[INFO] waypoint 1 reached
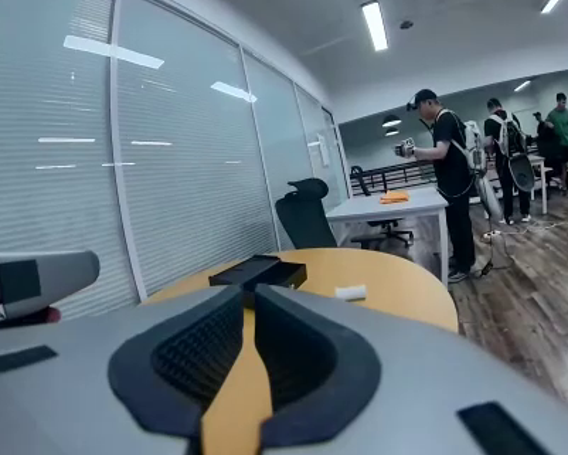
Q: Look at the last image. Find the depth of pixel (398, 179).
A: Roughly 15 ft
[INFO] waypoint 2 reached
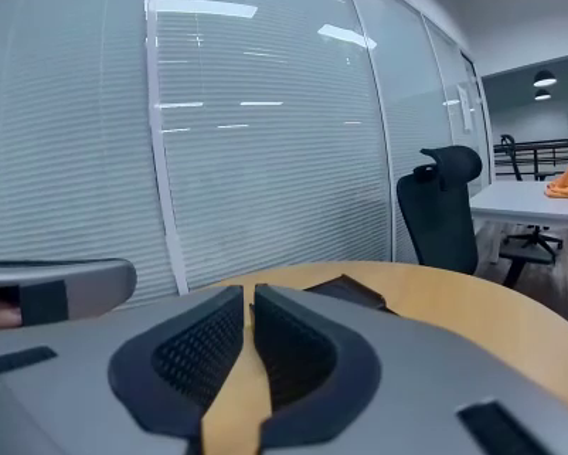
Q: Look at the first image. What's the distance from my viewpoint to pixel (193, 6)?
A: Roughly 3 ft
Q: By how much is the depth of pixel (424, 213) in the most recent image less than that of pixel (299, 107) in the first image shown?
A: 6 ft
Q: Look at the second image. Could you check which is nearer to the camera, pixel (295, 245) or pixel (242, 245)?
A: Pixel (242, 245)
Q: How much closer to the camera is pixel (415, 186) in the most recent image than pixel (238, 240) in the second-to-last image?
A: 2 ft
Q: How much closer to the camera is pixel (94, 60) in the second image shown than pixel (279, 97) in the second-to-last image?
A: 5 ft
